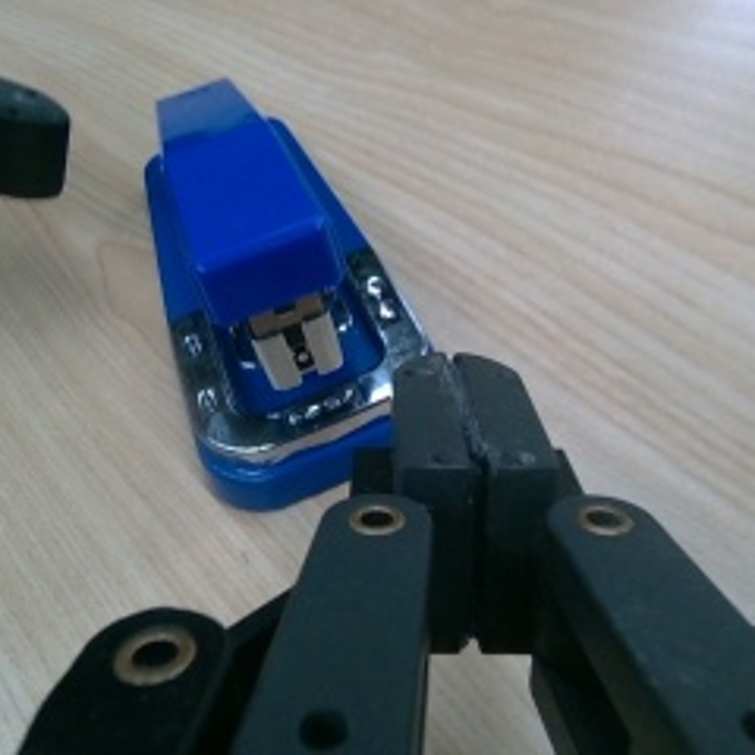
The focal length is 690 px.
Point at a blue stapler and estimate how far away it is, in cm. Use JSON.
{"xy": [297, 335], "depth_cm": 12.8}
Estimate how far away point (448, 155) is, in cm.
21.6
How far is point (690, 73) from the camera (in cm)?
22.6
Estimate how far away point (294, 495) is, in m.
0.146
